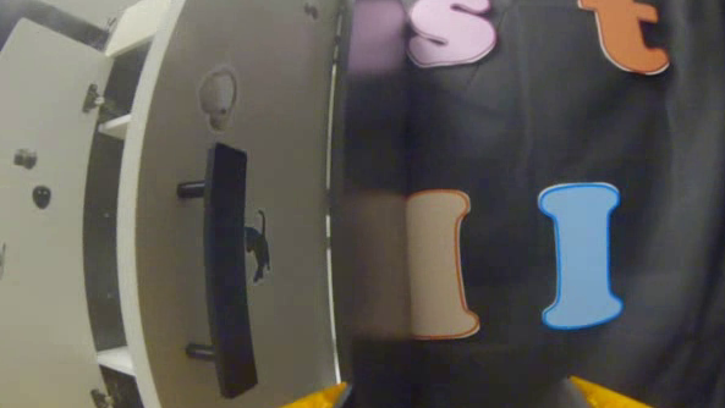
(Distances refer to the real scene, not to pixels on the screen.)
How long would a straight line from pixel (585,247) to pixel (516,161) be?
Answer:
Somewhere around 0.225 m.
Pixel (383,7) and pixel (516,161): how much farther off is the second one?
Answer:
It's 0.102 m deeper.
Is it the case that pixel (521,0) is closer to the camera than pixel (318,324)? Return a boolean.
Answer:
false
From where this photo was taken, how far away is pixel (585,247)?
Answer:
0.631 m.
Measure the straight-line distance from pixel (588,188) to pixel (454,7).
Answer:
Close to 0.535 m.
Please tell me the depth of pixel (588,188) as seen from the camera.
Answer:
Its depth is about 0.638 m.
